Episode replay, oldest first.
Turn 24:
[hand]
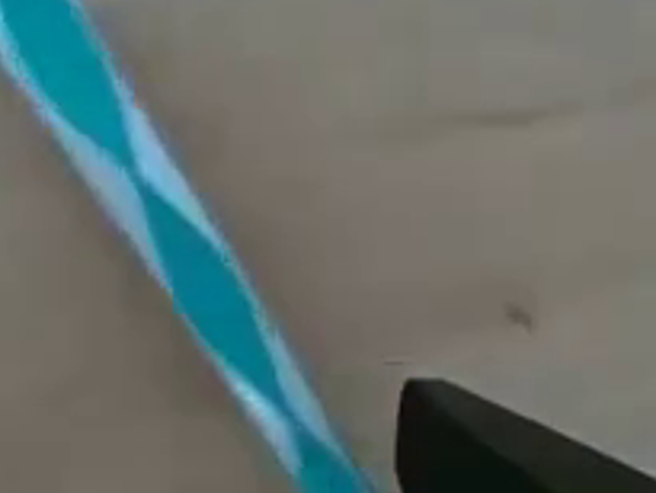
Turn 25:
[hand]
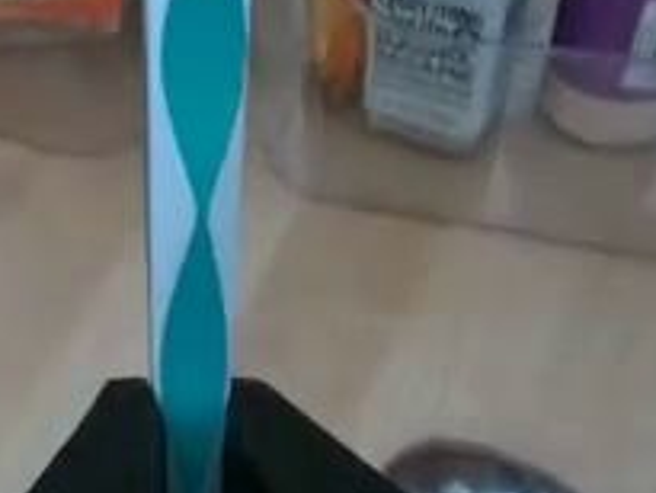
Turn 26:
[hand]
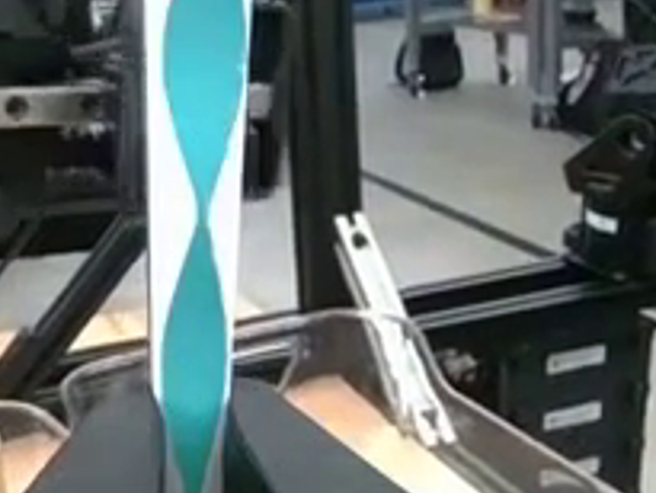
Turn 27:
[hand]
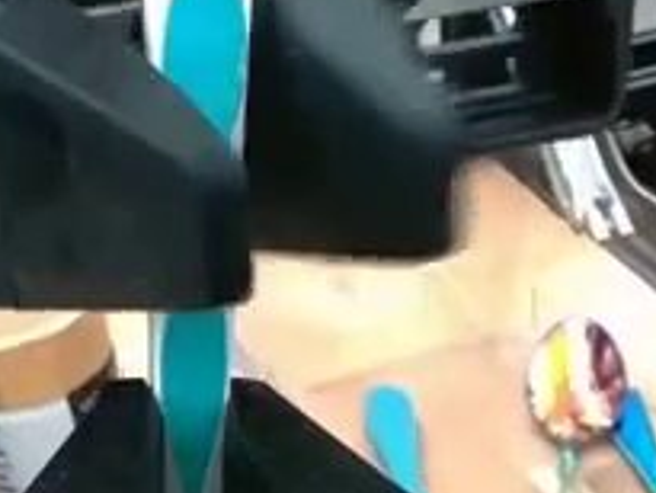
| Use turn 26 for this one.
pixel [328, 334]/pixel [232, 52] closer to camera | pixel [232, 52] |
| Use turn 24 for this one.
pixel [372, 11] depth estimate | 4.7 inches |
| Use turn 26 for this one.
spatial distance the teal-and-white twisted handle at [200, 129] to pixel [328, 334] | 23.4 inches |
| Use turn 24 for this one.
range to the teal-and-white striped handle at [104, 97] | 4.5 inches |
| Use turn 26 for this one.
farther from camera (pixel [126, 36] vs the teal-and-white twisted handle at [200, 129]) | pixel [126, 36] |
